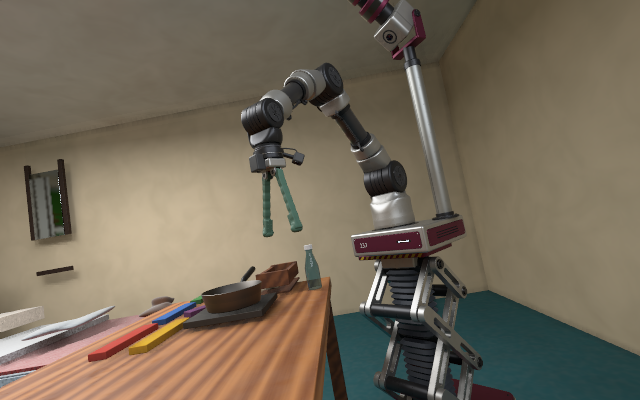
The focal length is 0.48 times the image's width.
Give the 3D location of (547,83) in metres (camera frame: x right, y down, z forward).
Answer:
(1.501, -0.768, 2.088)

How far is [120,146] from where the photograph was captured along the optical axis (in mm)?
3887

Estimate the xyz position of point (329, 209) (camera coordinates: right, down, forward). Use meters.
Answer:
(0.111, 0.111, 3.690)

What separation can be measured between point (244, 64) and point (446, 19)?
1.947 m

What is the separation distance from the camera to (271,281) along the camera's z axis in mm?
1161

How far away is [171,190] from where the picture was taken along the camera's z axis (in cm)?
381.0

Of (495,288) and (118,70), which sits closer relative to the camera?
(118,70)

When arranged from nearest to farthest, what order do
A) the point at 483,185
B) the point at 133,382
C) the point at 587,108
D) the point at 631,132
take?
1. the point at 133,382
2. the point at 631,132
3. the point at 587,108
4. the point at 483,185

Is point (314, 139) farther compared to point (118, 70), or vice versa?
point (314, 139)

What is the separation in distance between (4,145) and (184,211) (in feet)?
8.052

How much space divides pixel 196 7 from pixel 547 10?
232.1 centimetres

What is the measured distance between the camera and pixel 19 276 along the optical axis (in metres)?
3.831

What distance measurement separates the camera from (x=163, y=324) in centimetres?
100.0

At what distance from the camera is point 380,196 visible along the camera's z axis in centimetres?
113.0

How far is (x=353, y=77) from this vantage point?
12.404 ft

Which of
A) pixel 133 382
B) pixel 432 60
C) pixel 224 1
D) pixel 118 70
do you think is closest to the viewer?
pixel 133 382

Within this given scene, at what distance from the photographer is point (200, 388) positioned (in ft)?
1.638

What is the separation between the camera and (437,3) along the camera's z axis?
2.680 meters

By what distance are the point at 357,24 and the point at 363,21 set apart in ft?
0.187

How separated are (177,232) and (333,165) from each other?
6.621ft

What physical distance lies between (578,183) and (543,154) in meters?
0.349

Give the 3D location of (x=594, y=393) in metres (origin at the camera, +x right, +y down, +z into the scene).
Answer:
(1.321, 0.931, 1.523)

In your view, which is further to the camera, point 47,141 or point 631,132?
point 47,141
